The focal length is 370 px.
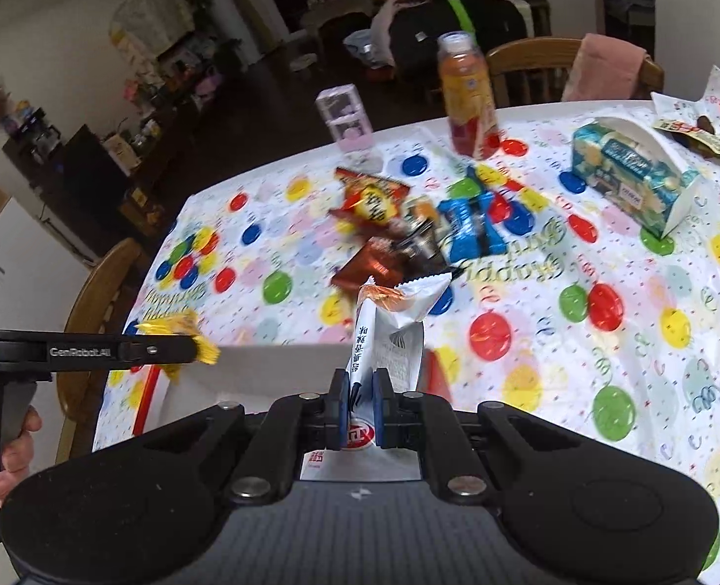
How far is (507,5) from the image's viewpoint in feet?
4.25

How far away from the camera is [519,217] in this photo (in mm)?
409

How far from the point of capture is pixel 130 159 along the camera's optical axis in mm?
2190

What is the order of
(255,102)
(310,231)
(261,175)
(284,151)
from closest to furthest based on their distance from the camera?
1. (310,231)
2. (261,175)
3. (284,151)
4. (255,102)

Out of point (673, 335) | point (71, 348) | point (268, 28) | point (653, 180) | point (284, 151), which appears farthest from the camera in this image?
point (268, 28)

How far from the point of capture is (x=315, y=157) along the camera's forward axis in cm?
63.7

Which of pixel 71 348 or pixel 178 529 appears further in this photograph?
pixel 71 348

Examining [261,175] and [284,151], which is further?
[284,151]

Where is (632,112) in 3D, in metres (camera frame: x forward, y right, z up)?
(0.436, 0.457, 0.300)

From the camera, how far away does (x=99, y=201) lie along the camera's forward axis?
1.89 meters

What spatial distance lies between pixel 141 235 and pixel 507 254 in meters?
2.48

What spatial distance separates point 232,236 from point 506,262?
16.89 inches

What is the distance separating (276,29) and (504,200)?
495.6 cm

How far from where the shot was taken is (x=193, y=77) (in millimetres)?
2993

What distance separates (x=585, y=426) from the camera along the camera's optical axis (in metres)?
0.27

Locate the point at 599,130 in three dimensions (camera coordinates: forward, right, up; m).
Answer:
(0.349, 0.294, 0.198)

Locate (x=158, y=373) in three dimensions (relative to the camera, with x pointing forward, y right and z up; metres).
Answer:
(0.332, -0.207, -0.084)

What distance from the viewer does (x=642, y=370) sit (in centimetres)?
26.5

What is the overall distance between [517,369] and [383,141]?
0.44 m

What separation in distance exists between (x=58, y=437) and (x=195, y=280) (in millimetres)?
1899

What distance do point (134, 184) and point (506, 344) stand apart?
2.62 meters

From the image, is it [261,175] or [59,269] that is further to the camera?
[59,269]

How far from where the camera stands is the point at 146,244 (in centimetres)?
217.6
